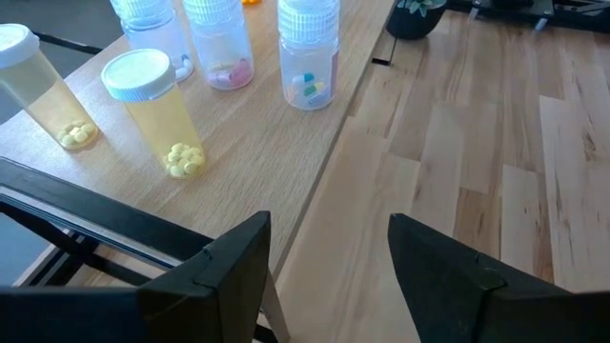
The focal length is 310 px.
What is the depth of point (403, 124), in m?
0.390
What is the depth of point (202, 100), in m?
0.200
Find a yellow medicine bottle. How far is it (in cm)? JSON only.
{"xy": [32, 82], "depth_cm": 14.5}
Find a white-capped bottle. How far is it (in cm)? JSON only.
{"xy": [308, 18], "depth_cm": 15.3}
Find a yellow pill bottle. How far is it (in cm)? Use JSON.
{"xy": [138, 74], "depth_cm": 11.8}
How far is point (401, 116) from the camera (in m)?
0.398
